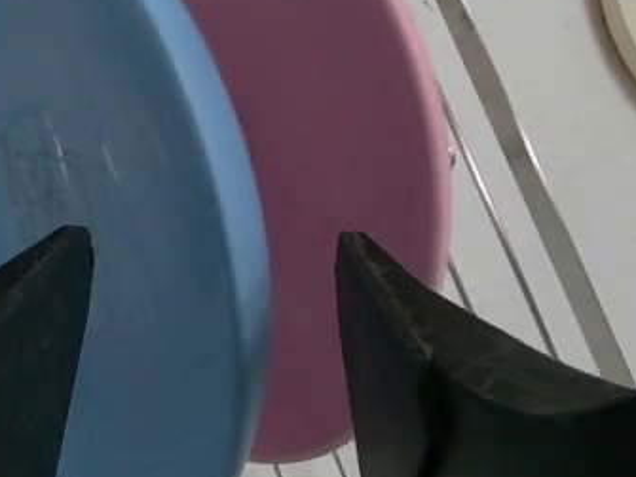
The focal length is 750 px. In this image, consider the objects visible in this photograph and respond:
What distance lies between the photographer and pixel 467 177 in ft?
1.579

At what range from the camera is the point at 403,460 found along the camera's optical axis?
9.3 cm

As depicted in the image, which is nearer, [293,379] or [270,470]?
[293,379]

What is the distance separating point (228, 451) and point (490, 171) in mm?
370

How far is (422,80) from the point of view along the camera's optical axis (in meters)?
0.162

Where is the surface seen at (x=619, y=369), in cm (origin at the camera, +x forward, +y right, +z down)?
(52.9, 19.9, 8.6)

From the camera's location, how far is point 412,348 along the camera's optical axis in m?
0.089

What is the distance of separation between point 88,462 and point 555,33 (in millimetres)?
490

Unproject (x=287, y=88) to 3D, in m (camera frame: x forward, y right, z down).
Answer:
(0.195, -0.008, -0.040)

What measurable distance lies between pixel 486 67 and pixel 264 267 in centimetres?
40.7

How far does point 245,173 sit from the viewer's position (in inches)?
5.50

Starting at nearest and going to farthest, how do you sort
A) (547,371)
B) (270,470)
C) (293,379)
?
(547,371), (293,379), (270,470)

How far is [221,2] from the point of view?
199 millimetres

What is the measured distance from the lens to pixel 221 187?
132 millimetres

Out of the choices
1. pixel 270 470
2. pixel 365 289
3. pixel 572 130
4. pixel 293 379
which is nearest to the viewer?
pixel 365 289

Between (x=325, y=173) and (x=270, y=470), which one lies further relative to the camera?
(x=270, y=470)

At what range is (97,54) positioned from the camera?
0.168 m

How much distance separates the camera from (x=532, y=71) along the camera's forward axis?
0.545m

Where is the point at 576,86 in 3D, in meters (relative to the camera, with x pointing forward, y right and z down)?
(0.573, 0.193, -0.115)

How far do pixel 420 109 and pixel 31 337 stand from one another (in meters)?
0.095

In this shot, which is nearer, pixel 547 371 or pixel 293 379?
pixel 547 371

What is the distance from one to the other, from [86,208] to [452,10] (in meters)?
0.380

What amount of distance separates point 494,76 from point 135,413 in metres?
0.396
